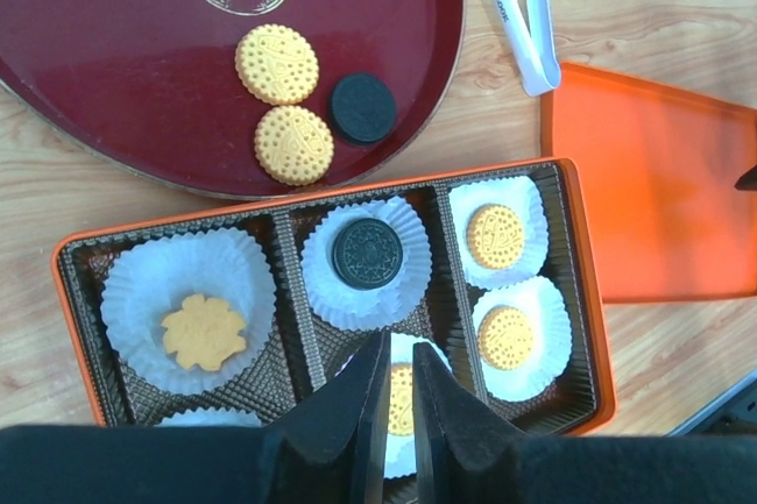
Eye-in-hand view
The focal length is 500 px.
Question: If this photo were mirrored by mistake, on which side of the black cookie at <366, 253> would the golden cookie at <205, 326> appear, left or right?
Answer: right

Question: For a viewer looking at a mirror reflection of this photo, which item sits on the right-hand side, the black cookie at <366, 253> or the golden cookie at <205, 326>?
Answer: the golden cookie

